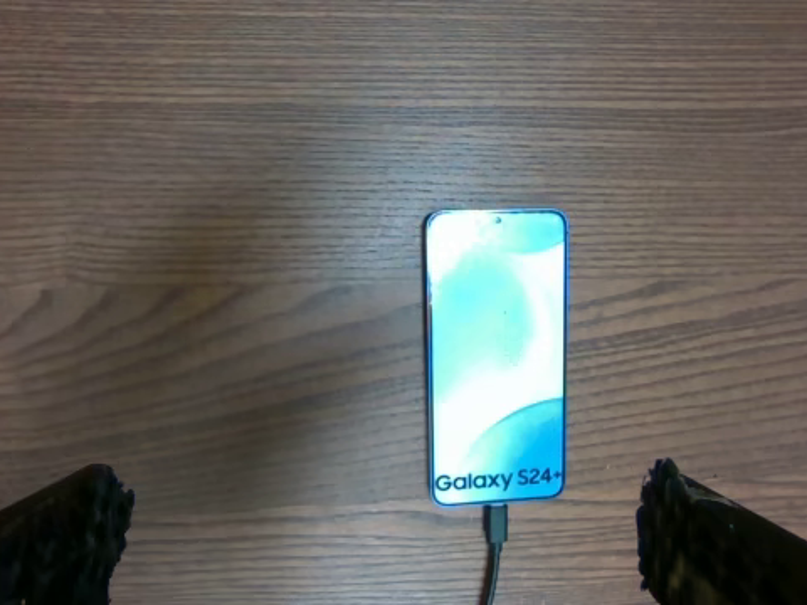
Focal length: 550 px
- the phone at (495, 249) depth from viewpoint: 285 mm.
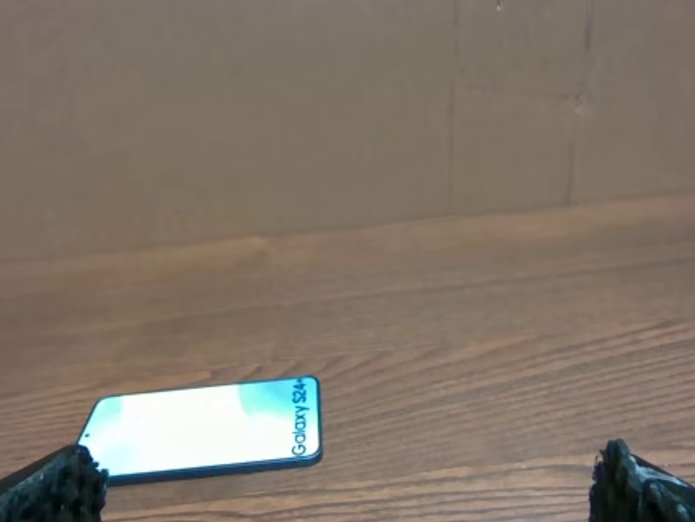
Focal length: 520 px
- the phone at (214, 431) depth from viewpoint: 337 mm.
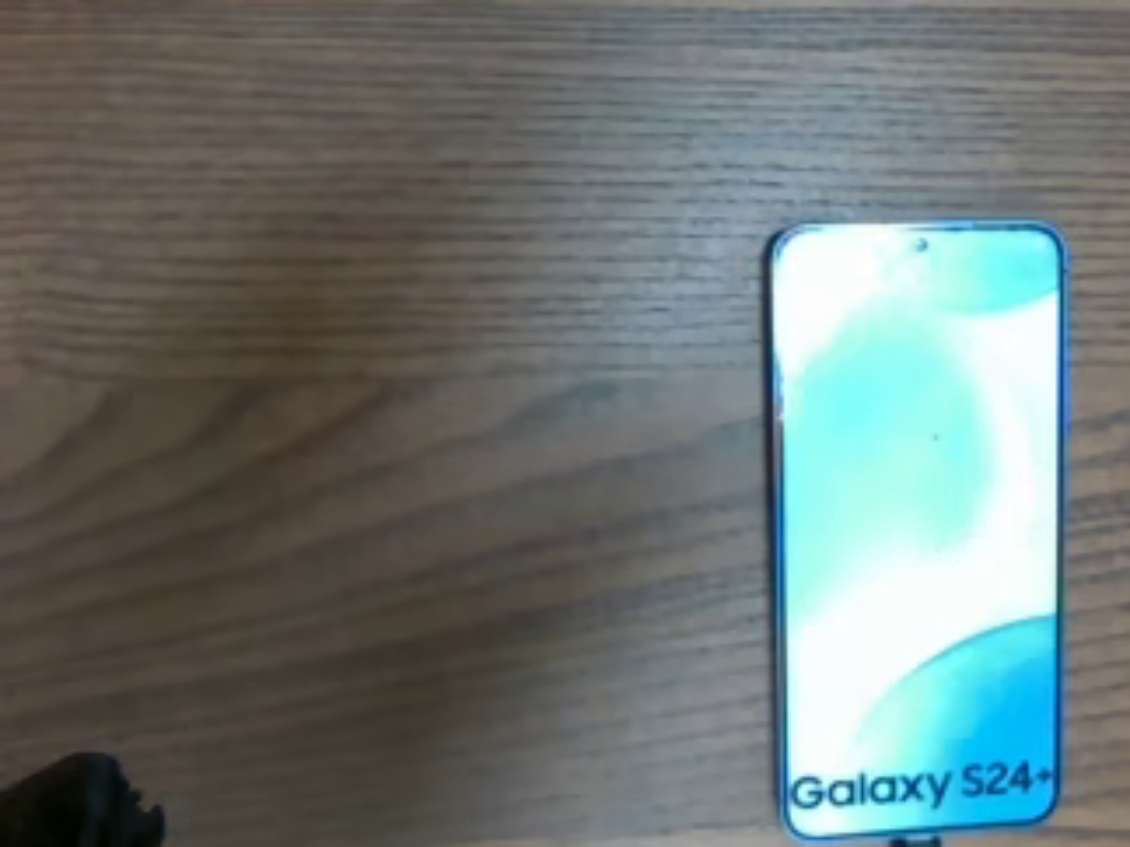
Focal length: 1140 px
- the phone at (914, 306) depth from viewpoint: 284 mm.
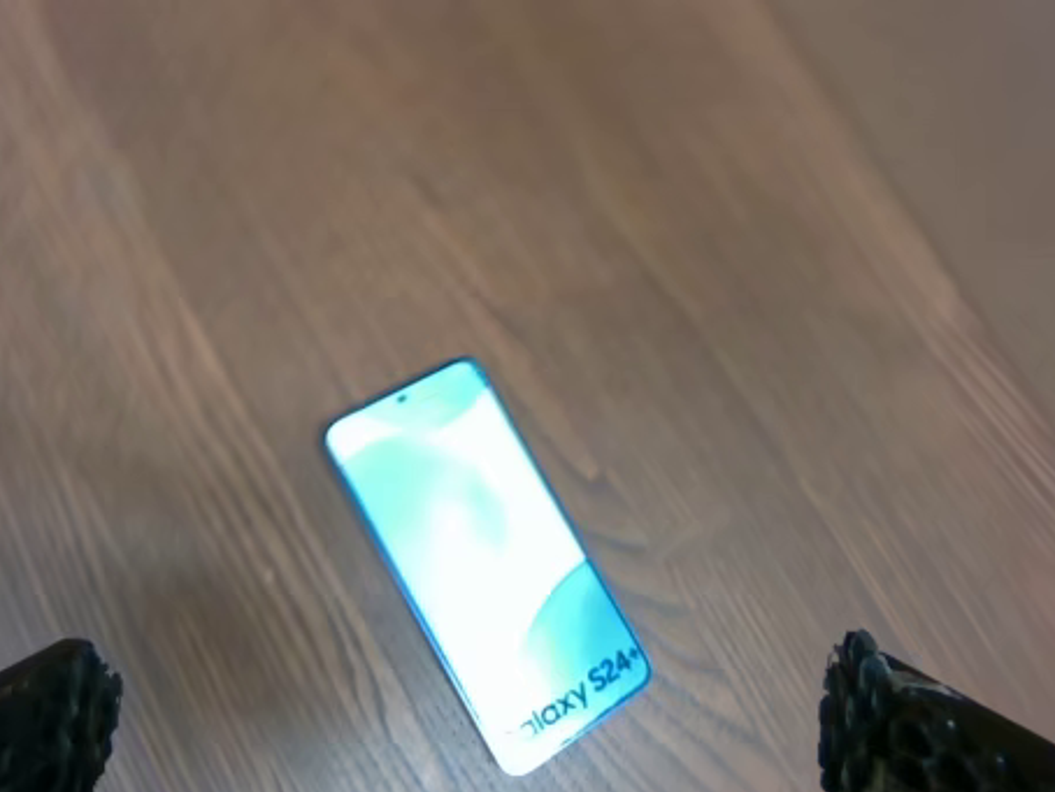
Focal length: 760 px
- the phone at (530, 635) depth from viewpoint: 307 mm.
